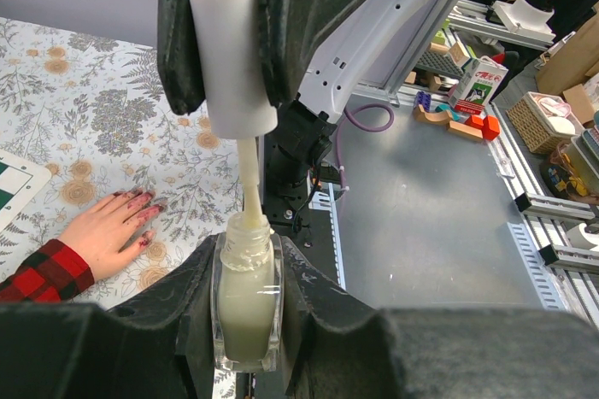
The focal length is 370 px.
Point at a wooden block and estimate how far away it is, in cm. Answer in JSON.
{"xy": [459, 129], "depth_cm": 77.8}
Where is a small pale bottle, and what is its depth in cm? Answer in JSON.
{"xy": [248, 253], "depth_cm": 10.6}
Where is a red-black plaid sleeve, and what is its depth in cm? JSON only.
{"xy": [51, 277], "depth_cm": 39.1}
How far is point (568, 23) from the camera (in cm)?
122.1
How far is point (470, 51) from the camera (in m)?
0.972
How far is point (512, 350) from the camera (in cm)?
3.2
